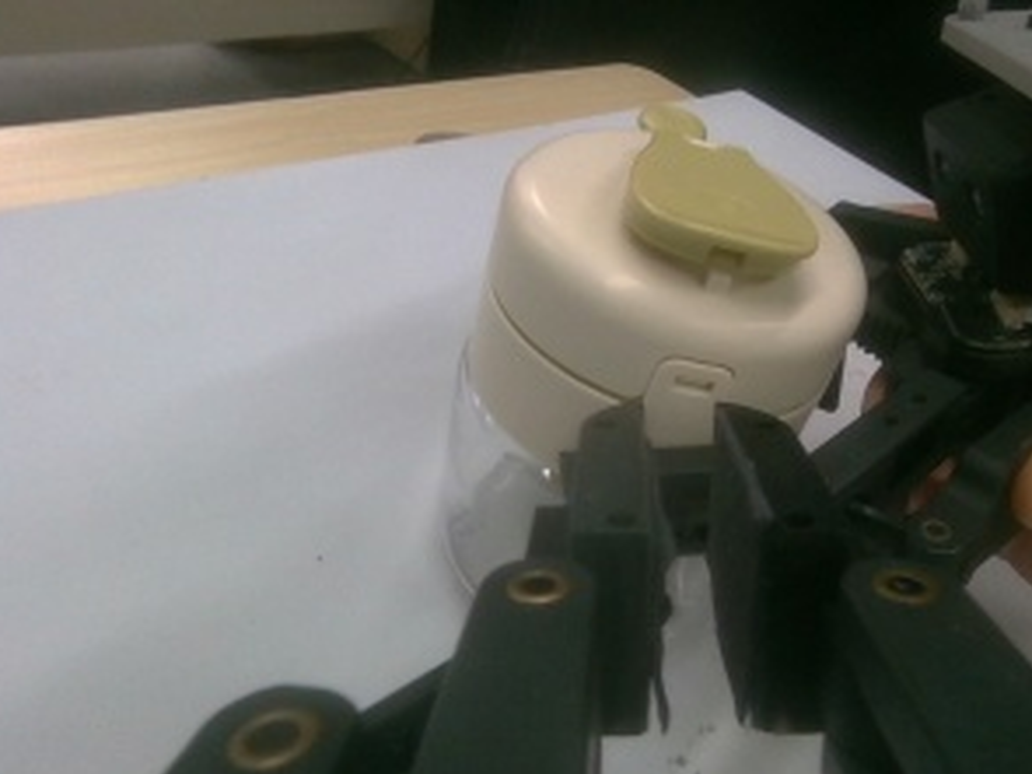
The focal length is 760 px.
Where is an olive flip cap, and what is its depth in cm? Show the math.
Pixel: (718, 194)
Endpoints: (638, 159), (791, 264)
Apparent size = sqrt((791 - 638)^2 + (264 - 159)^2) = 186 px
Physical size ≈ 3.5 cm
Distance from the camera = focal length * physical size / apparent size = 760 * 3.5 / 186 = 14.3 cm
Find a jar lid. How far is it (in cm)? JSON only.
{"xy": [659, 278], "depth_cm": 13.4}
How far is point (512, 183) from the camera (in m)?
0.15
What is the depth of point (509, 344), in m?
0.15
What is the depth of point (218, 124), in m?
0.40
